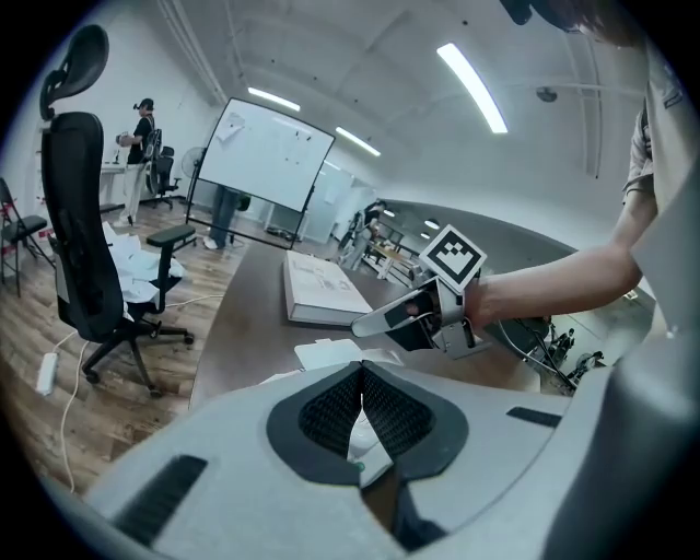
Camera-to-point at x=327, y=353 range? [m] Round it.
0.2 metres
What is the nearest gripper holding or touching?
Apparently a small white object
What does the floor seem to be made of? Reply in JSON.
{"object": "floor", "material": "wood or wood-look planks"}
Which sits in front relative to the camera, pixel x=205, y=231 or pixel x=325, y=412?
Pixel x=325, y=412
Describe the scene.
A wide fisheye view shows a bright workspace with a brown table, a black office chair and a whiteboard on a stand. An arm with a device bearing a black-and-white square marker reaches over the table, near a thick white box or book. Several people are standing in the background.
